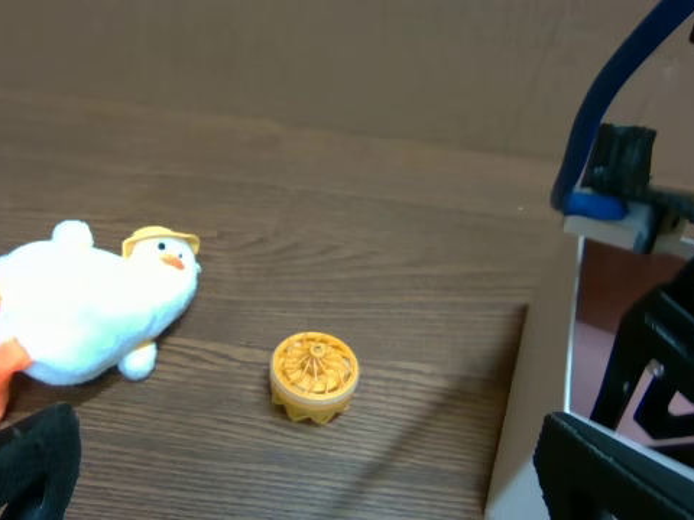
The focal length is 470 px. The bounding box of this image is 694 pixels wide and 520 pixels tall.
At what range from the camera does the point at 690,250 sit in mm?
222

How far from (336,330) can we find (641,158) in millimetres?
202

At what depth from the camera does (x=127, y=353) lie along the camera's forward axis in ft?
0.845

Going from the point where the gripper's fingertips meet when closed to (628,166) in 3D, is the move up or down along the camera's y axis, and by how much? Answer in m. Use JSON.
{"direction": "up", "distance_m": 0.074}

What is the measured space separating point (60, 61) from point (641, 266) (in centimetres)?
62.6

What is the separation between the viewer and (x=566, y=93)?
57.3cm

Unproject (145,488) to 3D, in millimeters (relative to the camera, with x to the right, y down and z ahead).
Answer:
(-99, 113, 222)

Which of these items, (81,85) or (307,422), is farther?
(81,85)

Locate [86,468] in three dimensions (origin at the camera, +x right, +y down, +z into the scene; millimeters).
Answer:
(-131, 105, 224)

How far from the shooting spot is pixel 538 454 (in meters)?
0.098

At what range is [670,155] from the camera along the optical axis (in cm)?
62.4

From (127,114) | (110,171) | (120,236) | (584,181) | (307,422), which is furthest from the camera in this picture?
(127,114)

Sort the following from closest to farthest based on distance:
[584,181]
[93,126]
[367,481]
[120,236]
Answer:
[584,181]
[367,481]
[120,236]
[93,126]

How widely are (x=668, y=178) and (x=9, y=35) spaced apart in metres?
0.835

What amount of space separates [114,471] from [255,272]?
0.173 m

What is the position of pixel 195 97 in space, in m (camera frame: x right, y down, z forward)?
(-0.187, -0.201, 0.567)

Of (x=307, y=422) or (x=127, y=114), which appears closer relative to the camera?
(x=307, y=422)

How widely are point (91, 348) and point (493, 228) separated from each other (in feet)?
1.223

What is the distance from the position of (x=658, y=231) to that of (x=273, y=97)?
460 mm

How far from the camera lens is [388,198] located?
0.485 meters

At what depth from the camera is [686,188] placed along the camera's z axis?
0.628 metres

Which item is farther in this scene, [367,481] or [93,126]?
[93,126]

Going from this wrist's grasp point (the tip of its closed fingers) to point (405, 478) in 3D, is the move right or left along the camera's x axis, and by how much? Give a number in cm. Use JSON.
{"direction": "right", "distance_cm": 3.9}

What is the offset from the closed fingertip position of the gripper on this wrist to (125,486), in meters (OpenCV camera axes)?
(-0.101, 0.078, 0.127)

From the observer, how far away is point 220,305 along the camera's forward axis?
32.9cm

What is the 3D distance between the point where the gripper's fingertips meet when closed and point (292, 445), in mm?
176

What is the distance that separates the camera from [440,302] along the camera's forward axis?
0.372 meters
